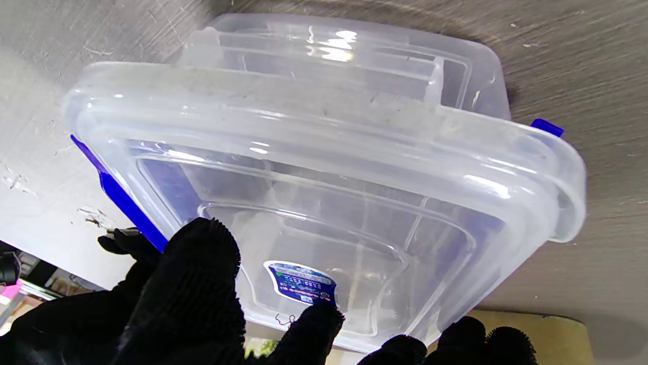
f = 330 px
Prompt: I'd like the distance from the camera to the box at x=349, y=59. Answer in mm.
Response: 125 mm

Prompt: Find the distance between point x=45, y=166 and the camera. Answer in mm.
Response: 326 mm

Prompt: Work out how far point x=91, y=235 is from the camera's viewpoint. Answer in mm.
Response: 459 mm

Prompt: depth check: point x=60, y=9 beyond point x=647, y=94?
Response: yes

